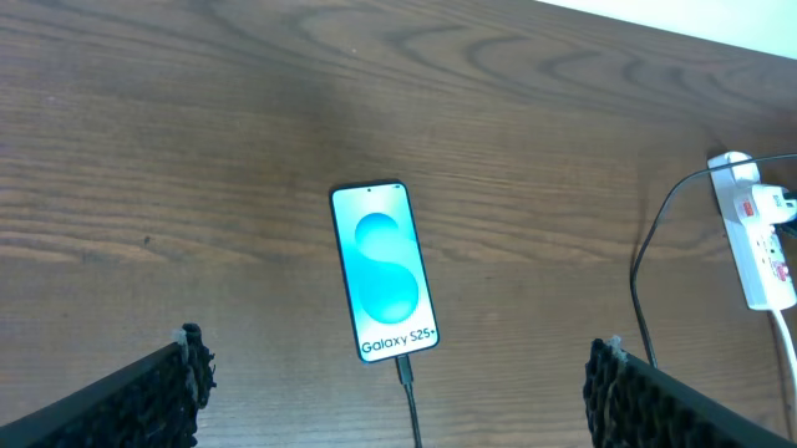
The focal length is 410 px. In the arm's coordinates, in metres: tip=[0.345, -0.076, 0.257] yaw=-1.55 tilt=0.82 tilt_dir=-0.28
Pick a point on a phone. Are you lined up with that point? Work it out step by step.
Phone: pixel (394, 322)
Spot straight below the gripper: (302, 358)
Offset right in the image ≈ 0.076 m
Offset up in the image ≈ 0.030 m
Image right, in the arm's axes = (cos(yaw), sin(yaw)) = (cos(-1.55), sin(-1.55)) = (0.021, -1.000)
Image up, in the arm's axes = (-sin(yaw), cos(yaw)) = (1.000, 0.021)
Move = offset right * image right + offset up * image up = 0.076 * (0.021, -1.000) + 0.030 * (1.000, 0.021) = (0.032, -0.075) m
Goal = tip + move = (0.345, -0.076) + (0.032, -0.075) = (0.377, -0.151) m
Distance to move = sqrt(0.032^2 + (-0.075)^2) = 0.082 m
Lined up (within 0.02 m)? 0.082 >= 0.02, so no
